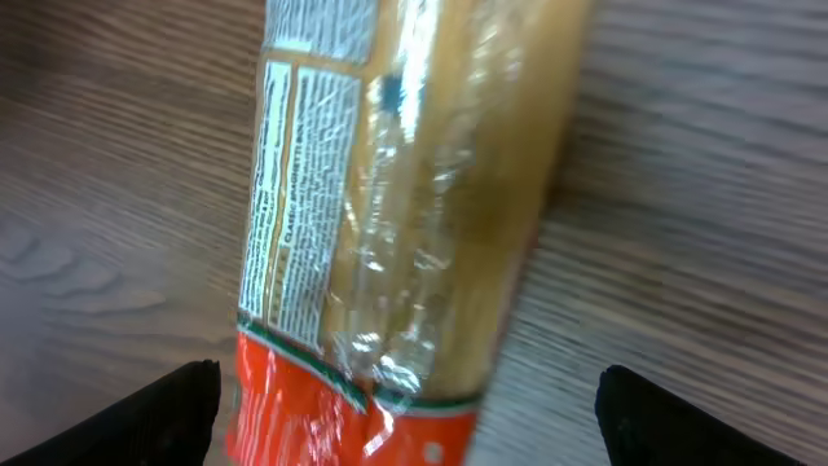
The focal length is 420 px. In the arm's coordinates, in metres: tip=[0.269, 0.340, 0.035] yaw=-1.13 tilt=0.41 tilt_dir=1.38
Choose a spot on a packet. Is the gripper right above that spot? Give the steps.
Packet: at (388, 194)
Spot straight below the gripper: (427, 358)
Offset right in the image ≈ -0.009 m
Offset up in the image ≈ 0.042 m
Image right, in the arm's axes = (cos(yaw), sin(yaw)) = (cos(-1.13), sin(-1.13)) = (0.427, -0.904)
Image up, in the arm's axes = (-sin(yaw), cos(yaw)) = (0.904, 0.427)
Move = offset right × image right + offset up × image up = -0.009 × (0.427, -0.904) + 0.042 × (0.904, 0.427) = (0.034, 0.026) m
Goal = tip + move = (0.269, 0.340) + (0.034, 0.026) = (0.303, 0.366) m
Length of the move = √(0.034² + 0.026²) = 0.043 m
Lined up (within 0.02 m)? 0.043 ≥ 0.02, so no
